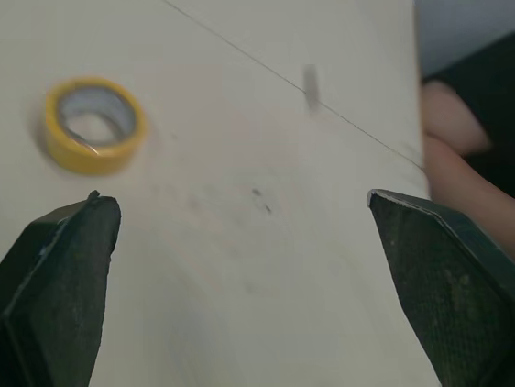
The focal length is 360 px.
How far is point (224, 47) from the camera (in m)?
0.28
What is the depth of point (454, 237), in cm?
6.6
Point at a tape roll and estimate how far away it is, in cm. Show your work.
Location: (100, 97)
Edge pixels: (46, 126), (146, 126)
Apparent span = 146 - 46 = 100 px
Physical span ≈ 4.7 cm
Depth = focal length * physical span / apparent span = 360 * 4.7 / 100 = 16.9 cm
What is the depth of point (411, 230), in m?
0.08
